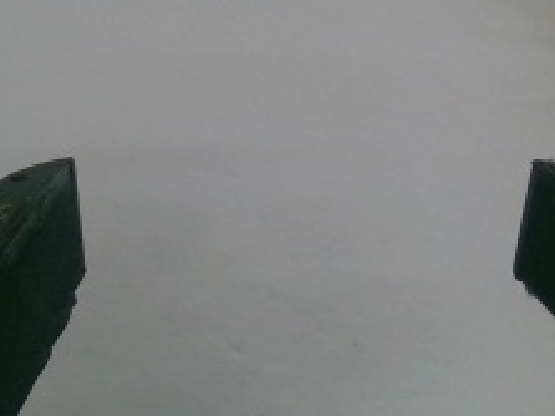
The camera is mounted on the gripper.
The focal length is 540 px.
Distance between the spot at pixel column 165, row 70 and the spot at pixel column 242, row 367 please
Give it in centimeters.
12.3 centimeters
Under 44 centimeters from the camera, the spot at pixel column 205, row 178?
yes
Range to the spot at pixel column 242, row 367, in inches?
6.0 inches
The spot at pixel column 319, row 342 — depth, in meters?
0.163 meters
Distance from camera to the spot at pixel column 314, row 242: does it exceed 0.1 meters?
yes
